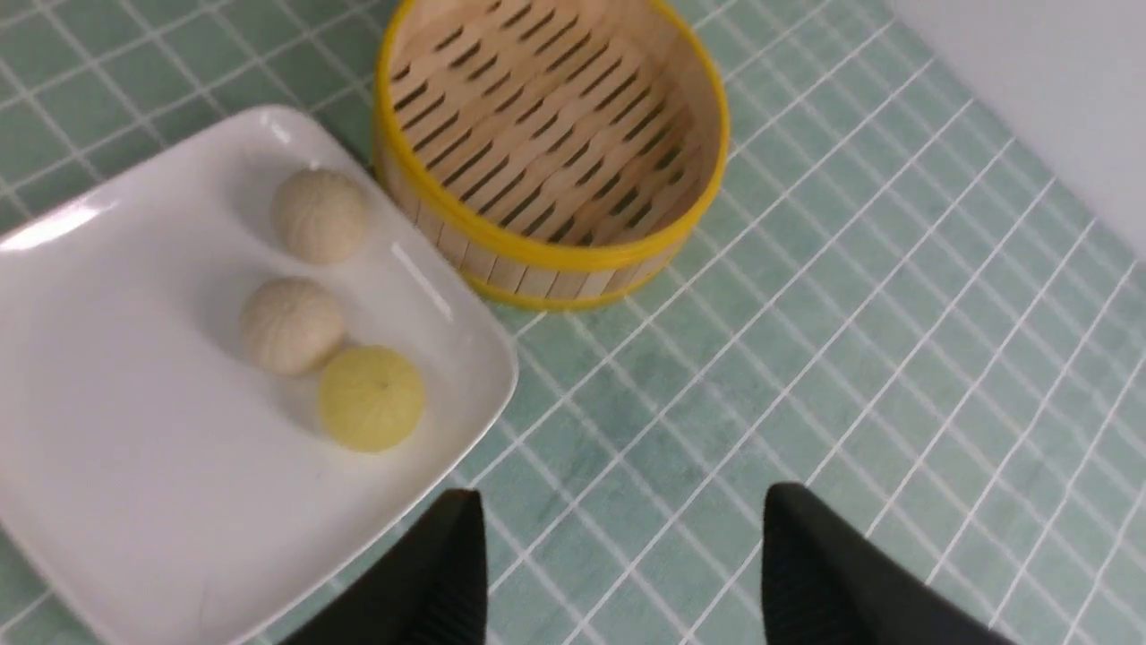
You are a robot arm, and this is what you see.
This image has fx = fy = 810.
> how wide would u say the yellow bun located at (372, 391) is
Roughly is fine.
That'd be about 2 inches.
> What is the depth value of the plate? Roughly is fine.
About 16 inches.
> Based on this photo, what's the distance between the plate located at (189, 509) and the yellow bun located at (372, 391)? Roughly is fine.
Best guess: 4 inches.
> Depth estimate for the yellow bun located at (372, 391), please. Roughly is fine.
Around 16 inches.
